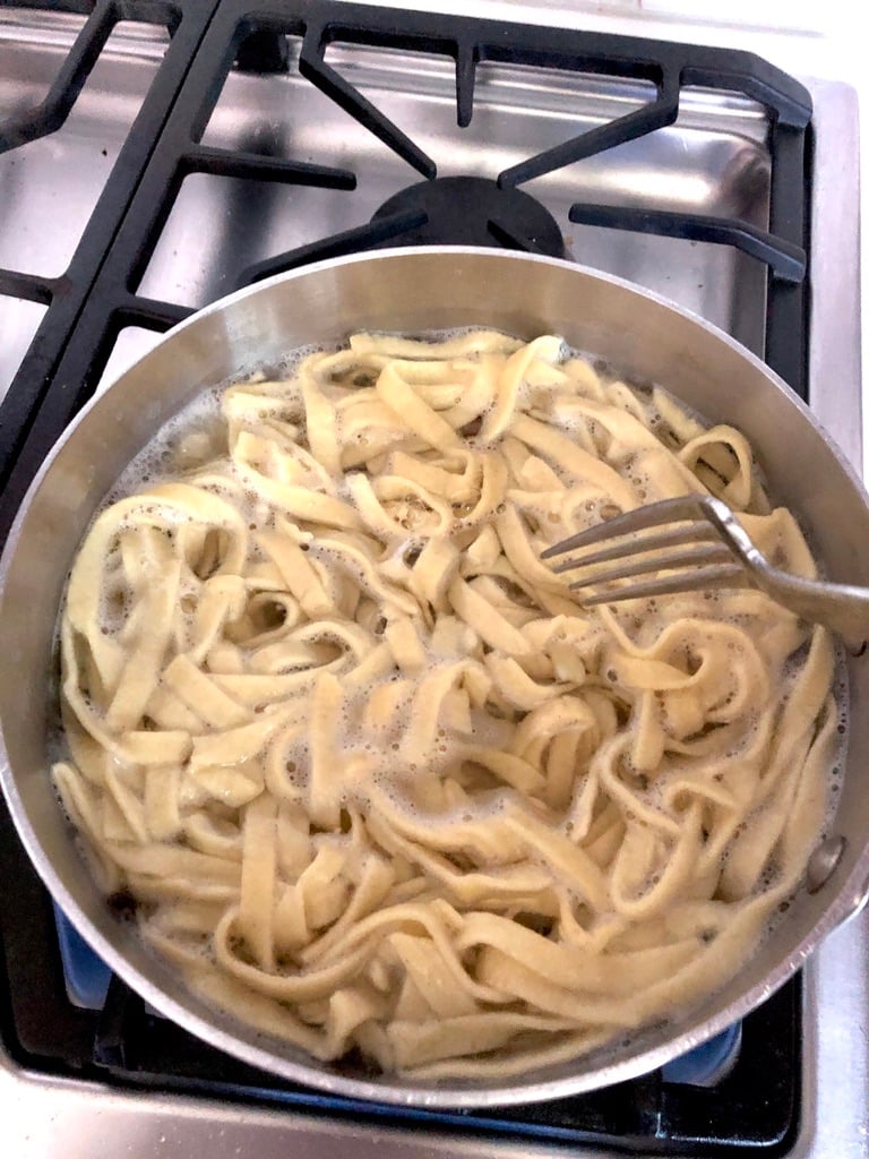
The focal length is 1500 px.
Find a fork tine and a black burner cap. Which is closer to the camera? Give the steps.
Fork tine: pixel (660, 565), depth ~ 47.7 cm
Black burner cap: pixel (475, 217), depth ~ 56.5 cm
Comparison: 47.7 < 56.5
Closer: fork tine
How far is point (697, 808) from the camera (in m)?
0.489
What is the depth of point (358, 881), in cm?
48.2
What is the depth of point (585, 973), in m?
0.457
